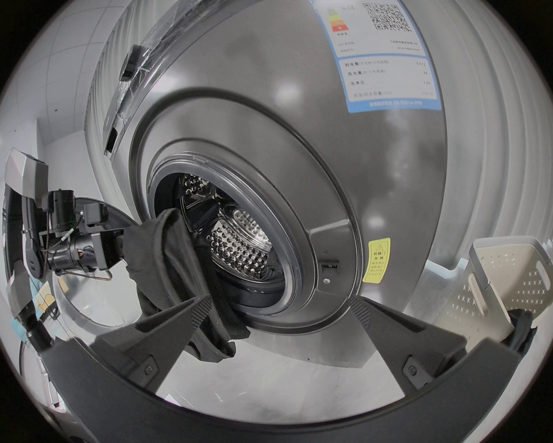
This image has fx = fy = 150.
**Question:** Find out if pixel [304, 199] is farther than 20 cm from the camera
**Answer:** no

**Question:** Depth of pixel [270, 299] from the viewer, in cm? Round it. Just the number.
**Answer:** 29

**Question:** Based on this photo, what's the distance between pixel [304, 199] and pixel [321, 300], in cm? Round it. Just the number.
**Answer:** 14

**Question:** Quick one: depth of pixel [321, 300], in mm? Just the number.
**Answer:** 183

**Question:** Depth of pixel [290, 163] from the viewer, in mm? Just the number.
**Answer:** 111

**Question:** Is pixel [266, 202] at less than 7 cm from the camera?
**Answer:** no

